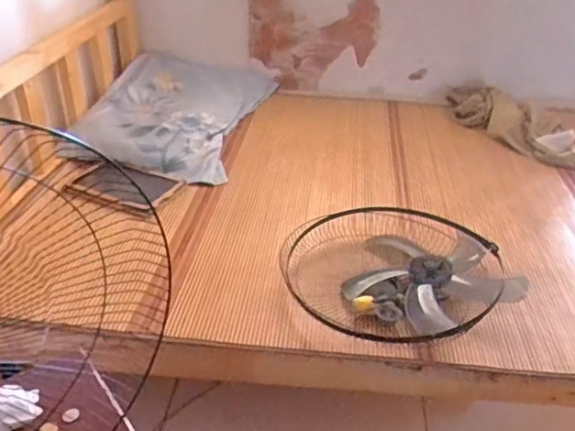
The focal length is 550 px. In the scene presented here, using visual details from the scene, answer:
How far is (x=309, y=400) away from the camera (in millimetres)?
1250

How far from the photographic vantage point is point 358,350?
0.92m

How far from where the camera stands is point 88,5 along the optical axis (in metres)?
1.56

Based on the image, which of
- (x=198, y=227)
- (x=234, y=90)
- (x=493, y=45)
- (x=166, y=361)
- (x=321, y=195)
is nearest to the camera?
(x=166, y=361)

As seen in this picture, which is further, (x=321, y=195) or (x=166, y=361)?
(x=321, y=195)

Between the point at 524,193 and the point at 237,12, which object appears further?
the point at 237,12

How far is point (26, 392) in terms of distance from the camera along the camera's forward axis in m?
0.67

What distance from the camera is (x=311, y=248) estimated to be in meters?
1.13

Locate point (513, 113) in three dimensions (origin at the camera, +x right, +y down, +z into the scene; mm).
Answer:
(620, -281, 1492)

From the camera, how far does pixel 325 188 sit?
1.35 m

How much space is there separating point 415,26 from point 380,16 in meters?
0.12

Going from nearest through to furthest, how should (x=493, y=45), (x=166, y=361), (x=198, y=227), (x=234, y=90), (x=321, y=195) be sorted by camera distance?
(x=166, y=361) → (x=198, y=227) → (x=321, y=195) → (x=493, y=45) → (x=234, y=90)

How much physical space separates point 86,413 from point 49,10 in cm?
106.1

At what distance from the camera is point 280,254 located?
1.10m

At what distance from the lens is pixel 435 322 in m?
0.92

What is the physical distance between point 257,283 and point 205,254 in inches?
5.51

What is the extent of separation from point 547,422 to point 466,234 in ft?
1.25

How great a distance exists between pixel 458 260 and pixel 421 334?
0.779 ft

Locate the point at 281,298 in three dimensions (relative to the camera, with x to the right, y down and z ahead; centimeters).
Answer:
(-1.2, 15.2, 100.5)

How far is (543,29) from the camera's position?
132.0 centimetres

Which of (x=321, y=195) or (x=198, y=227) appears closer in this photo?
(x=198, y=227)

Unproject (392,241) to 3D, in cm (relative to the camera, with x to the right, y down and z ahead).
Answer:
(21.5, 5.4, 112.2)

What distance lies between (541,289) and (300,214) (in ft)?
1.74
